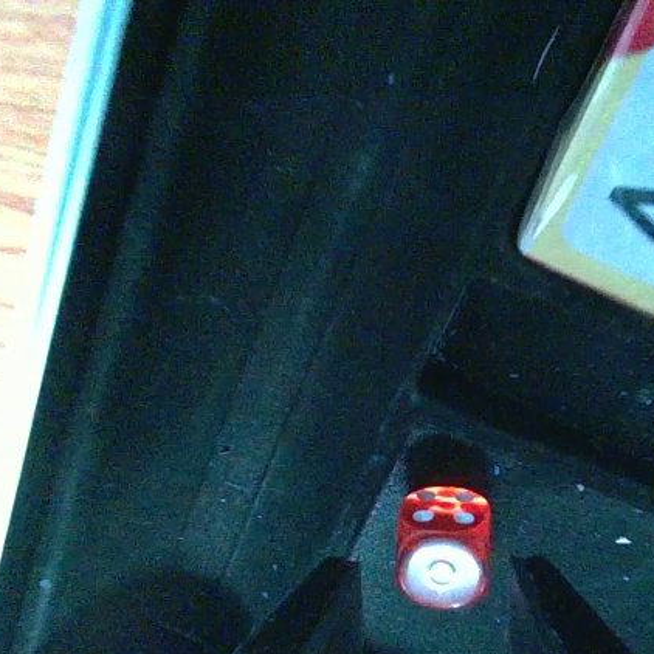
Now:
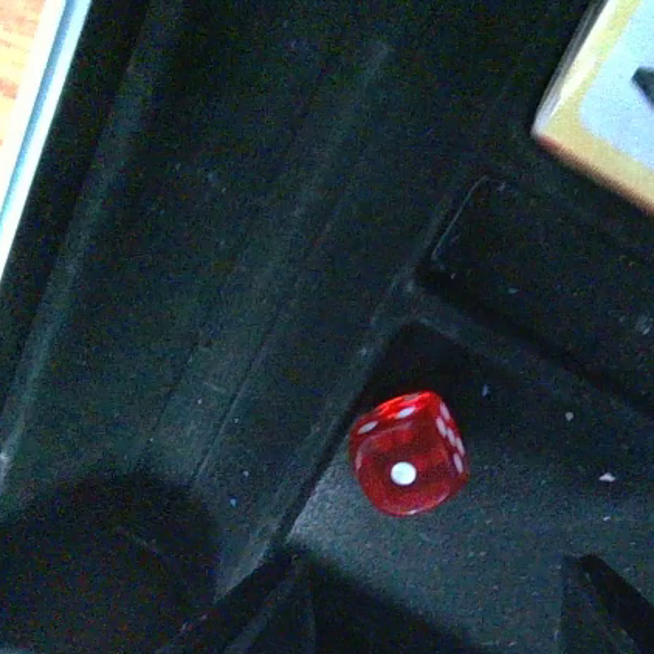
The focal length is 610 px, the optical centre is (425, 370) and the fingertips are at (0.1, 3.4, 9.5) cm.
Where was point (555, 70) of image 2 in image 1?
[532, 194]
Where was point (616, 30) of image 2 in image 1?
[588, 155]
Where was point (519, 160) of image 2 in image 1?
[508, 271]
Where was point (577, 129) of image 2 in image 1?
[561, 246]
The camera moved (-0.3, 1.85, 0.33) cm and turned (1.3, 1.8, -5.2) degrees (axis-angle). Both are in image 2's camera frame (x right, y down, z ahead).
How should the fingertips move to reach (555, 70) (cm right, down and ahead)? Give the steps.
Same point in image 1: (532, 194)
Lens distortion: small
Corrected for the turn = (532, 194) rotated by (-1.3, -1.8, 5.2) degrees = (526, 219)
Shift in y = 219 - 70 = 149 px
Pixels from centre = 219 - 370 = -151 px
Depth = (focal length * move down - pixels from centre * move ahead) / shift = (610 * 1.85 - (-151) * 0.33) / 149 = (1128.5 - (-49.83)) / 149 = 1178.33 / 149 = 7.9 cm
Right of the camera = (x - centre x) * depth / focal length = (555 - 425) * 7.9 / 610 = 1.7 cm
Down from the camera = (y - centre y) * depth / focal length = (70 - 370) * 7.9 / 610 = -3.9 cm
Offset = (right, down, depth) - fingertips = (1.7, -3.9, 7.9) - (0.1, 3.4, 9.5) = (1.6, -7.3, -1.6) cm
Between the fingers? no
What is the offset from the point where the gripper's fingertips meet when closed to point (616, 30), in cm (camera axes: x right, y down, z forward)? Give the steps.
Same point in image 1: (588, 155)
Lens distortion: small
Corrected for the turn = (588, 155) rotated by (-1.3, -1.8, 5.2) degrees = (584, 187)
Shift in y = 187 - 30 = 157 px
Pixels from centre = 187 - 370 = -183 px
Depth = (focal length * move down - pixels from centre * move ahead) / shift = (610 * 1.85 - (-183) * 0.33) / 157 = (1128.5 - (-60.39)) / 157 = 1188.89 / 157 = 7.6 cm
Right of the camera = (x - centre x) * depth / focal length = (616 - 425) * 7.6 / 610 = 2.4 cm
Down from the camera = (y - centre y) * depth / focal length = (30 - 370) * 7.6 / 610 = -4.2 cm
Offset = (right, down, depth) - fingertips = (2.4, -4.2, 7.6) - (0.1, 3.4, 9.5) = (2.3, -7.6, -1.9) cm
Between the fingers? no
